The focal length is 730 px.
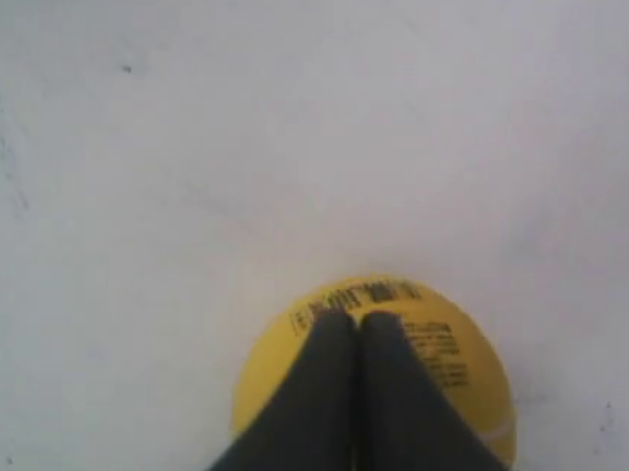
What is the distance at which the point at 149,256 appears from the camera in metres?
0.174

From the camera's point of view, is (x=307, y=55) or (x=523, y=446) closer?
(x=307, y=55)

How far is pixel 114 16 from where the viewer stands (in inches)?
6.49

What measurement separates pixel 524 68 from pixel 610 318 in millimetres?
72

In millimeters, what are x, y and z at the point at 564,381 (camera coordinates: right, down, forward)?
(68, 40, 196)

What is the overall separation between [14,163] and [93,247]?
2.5cm

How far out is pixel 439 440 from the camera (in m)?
0.086

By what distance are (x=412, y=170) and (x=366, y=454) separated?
0.328ft

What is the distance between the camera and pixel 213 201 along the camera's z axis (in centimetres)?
17.4

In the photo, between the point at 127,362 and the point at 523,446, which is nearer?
the point at 127,362

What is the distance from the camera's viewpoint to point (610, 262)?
0.633 feet

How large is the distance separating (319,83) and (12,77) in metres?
0.067

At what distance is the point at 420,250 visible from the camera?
0.184 meters

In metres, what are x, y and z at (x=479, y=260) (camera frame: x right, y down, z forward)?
(0.043, 0.007, 0.187)

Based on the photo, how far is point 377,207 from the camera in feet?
0.593

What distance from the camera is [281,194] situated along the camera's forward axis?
0.176 m
